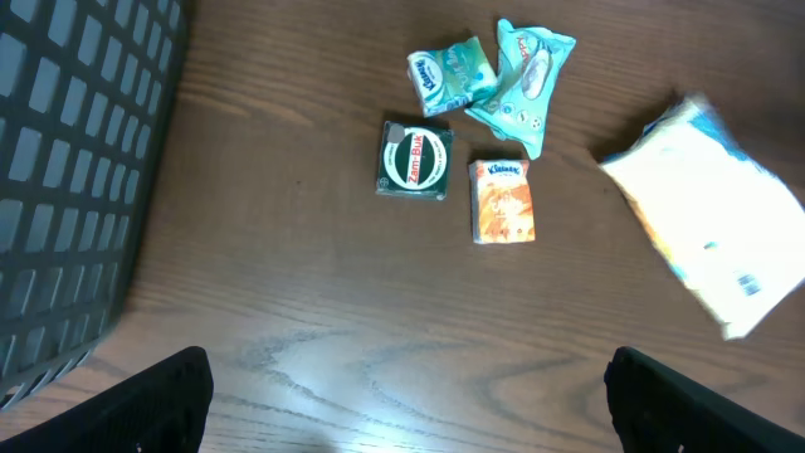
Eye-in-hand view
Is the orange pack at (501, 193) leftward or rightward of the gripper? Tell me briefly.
Looks like right.

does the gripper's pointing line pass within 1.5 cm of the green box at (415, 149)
No

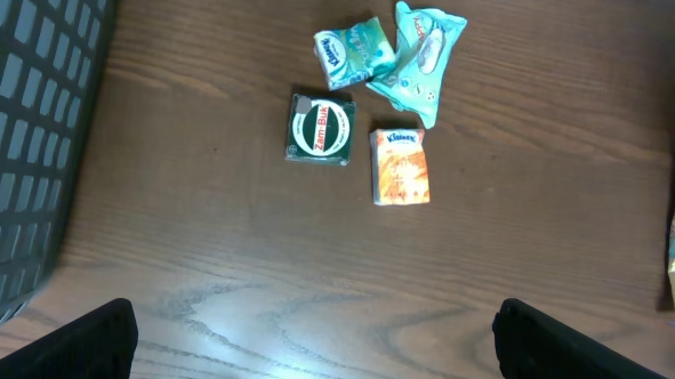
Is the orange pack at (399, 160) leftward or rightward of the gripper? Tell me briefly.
Looks like right.

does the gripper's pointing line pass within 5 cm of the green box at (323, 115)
Yes

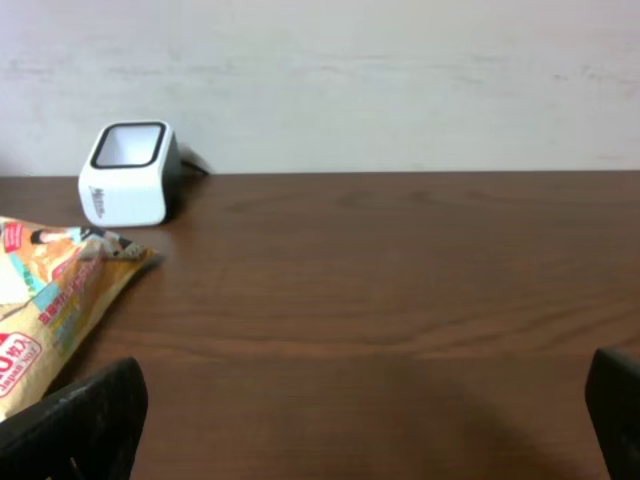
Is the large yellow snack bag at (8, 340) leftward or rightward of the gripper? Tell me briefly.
Looks like left.

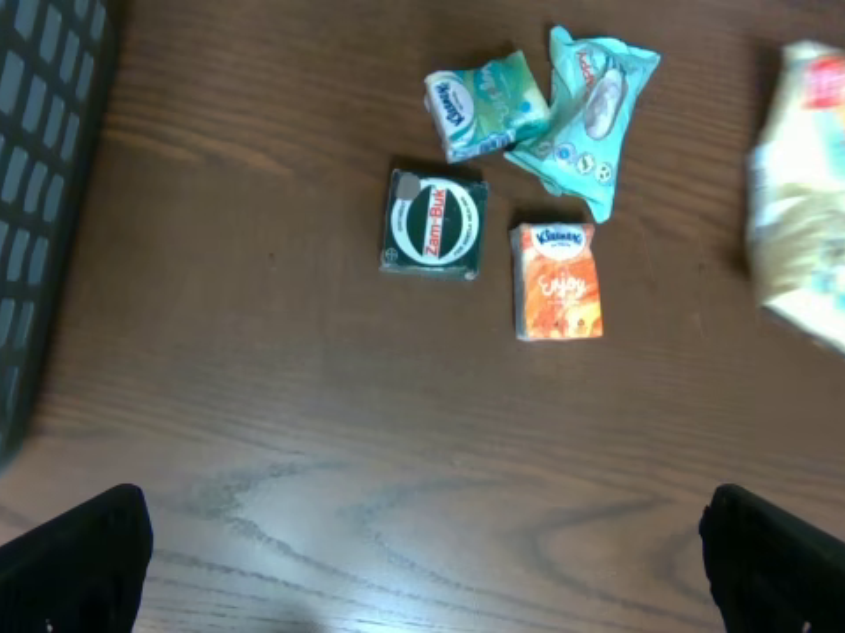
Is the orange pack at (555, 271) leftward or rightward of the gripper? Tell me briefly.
Looks like right.

